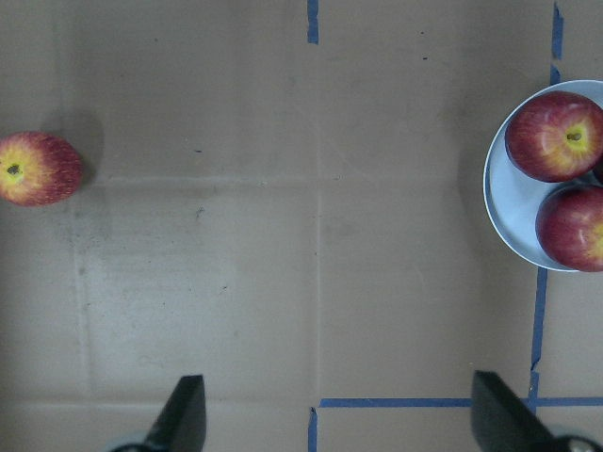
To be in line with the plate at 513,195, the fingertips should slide 19.4 centimeters right.
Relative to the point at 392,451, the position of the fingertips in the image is higher.
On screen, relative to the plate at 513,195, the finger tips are lower.
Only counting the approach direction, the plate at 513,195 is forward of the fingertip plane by 27.4 centimeters.
